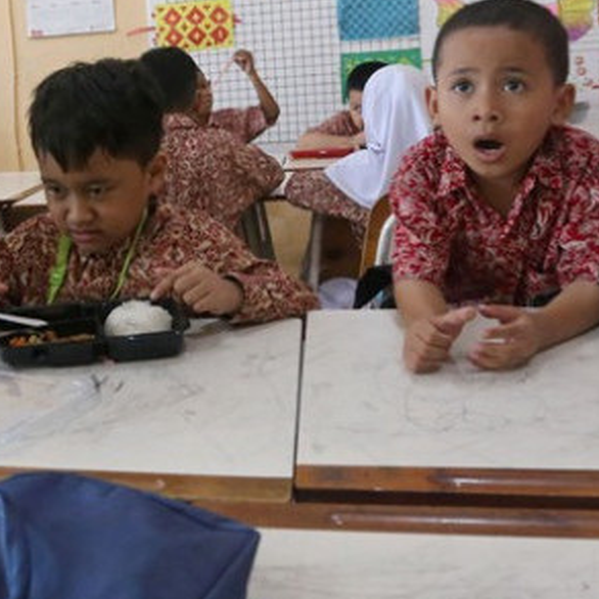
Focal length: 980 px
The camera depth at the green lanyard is 1.34 m.
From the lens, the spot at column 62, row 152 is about 1.27 m away.
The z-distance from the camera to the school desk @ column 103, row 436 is 0.92 m.
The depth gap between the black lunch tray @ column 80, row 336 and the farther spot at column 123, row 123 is 0.20 m.
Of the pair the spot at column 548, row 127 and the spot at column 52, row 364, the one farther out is the spot at column 548, row 127.
